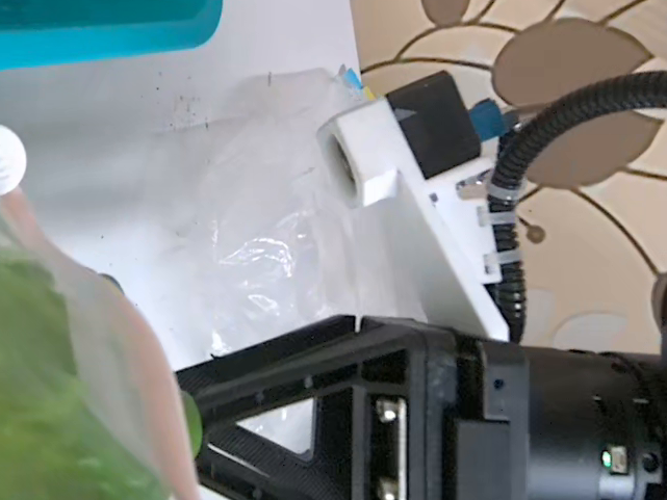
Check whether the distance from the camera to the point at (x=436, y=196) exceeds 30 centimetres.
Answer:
no
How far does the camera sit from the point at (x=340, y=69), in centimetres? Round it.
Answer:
Looks like 66 centimetres.
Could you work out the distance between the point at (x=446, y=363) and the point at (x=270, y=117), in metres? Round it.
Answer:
Around 0.37 metres.
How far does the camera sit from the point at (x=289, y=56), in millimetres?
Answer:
Maybe 586 millimetres.
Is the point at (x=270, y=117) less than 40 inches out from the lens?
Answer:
yes
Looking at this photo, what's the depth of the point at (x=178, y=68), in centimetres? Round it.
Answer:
46 centimetres or so.
